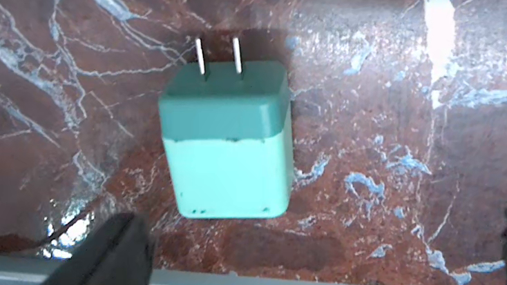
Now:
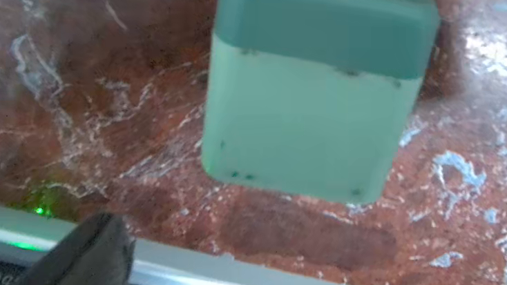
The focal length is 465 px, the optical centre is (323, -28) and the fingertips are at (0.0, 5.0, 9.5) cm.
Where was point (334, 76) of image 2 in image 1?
[228, 144]
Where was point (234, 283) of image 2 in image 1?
out of view
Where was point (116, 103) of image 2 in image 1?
[138, 183]
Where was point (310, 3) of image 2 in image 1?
[203, 107]
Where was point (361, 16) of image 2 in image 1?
[232, 107]
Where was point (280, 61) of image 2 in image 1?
[197, 142]
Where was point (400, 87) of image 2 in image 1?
[265, 143]
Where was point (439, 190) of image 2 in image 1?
[356, 200]
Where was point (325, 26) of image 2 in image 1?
[214, 117]
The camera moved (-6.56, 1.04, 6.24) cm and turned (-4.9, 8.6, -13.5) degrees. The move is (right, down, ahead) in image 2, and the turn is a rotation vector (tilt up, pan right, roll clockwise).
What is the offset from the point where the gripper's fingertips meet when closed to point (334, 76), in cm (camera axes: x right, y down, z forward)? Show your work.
Same point in image 1: (228, 144)
Lens distortion: small
With the camera's turn undone = (228, 144) rotated by (4.9, -8.6, 13.5) degrees = (122, 72)
Parallax in x = 122 - 334 = -212 px
Pixels from centre = 122 - 323 = -201 px
Depth = (focal length * move right - pixels from centre * move ahead) / parallax = (465 * (-6.56) - (-201) * 6.24) / (-212) = (-3050.4 - (-1254.24)) / (-212) = -1796.16 / (-212) = 8.5 cm
Right of the camera = (x - centre x) * depth / focal length = (334 - 323) * 8.5 / 465 = 0.2 cm
Down from the camera = (y - centre y) * depth / focal length = (76 - (-28)) * 8.5 / 465 = 1.9 cm
Offset = (right, down, depth) - fingertips = (0.2, 1.9, 8.5) - (0.0, 5.0, 9.5) = (0.2, -3.1, -1.0) cm
Would the fingertips close on that exact spot? no
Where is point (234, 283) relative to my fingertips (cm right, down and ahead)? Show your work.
Same point in image 1: out of view, so can't triangulate
Depth ~ 13.9 cm
Right of the camera ~ -2.7 cm
Down from the camera ~ 8.7 cm
Offset = (right, down, depth) - fingertips = (-2.7, 8.7, 13.9) - (0.0, 5.0, 9.5) = (-2.7, 3.7, 4.4) cm
Would the fingertips close on that exact spot? no
